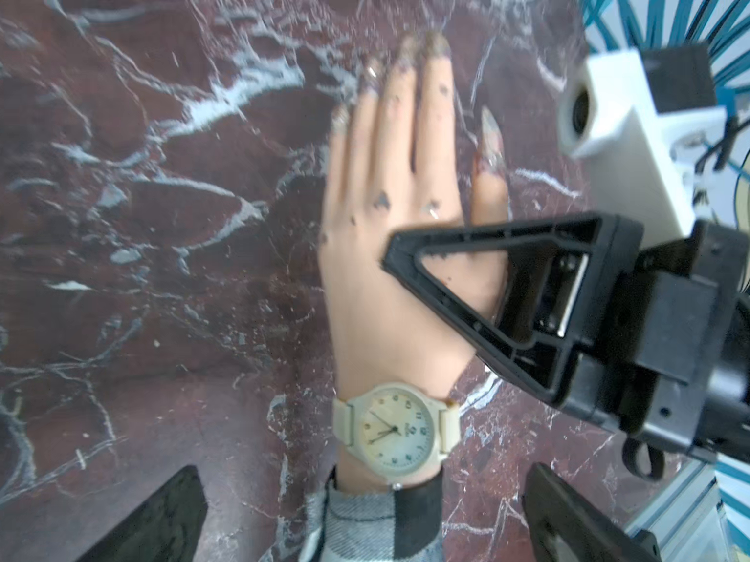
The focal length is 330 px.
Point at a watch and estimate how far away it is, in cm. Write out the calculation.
Pixel: (394, 431)
Edges: (346, 449), (460, 416)
Size in the image = √((460 - 346)² + (449 - 416)²) = 119 px
Real size ≈ 5.0 cm
Distance from the camera = focal length × real size / size in the image = 330 × 5.0 / 119 = 13.9 cm
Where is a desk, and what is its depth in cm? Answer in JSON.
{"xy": [98, 253], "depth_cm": 17.4}
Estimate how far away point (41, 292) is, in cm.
16.1
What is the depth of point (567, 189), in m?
0.42
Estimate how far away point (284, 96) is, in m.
0.24
